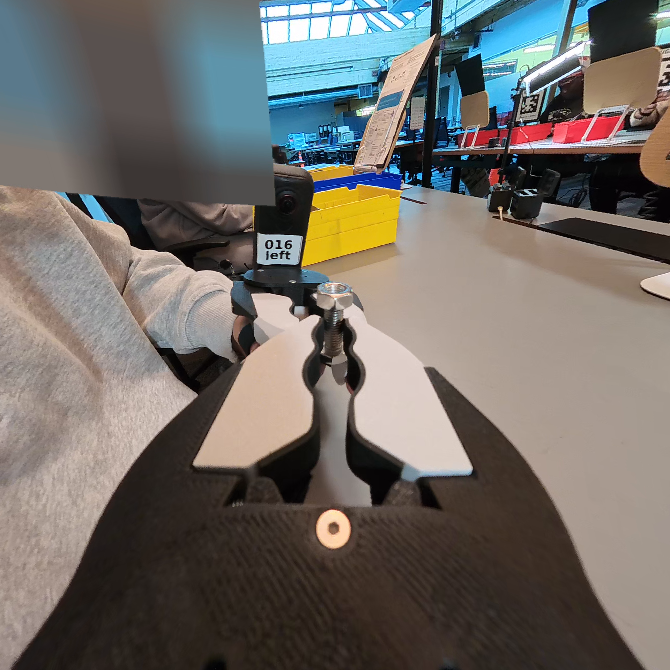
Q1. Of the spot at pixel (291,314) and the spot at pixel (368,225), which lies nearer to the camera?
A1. the spot at pixel (291,314)

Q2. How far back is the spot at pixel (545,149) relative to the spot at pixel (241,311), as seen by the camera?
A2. about 1567 mm

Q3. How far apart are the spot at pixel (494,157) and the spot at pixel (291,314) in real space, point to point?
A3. about 2889 mm

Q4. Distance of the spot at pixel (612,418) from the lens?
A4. about 222 mm

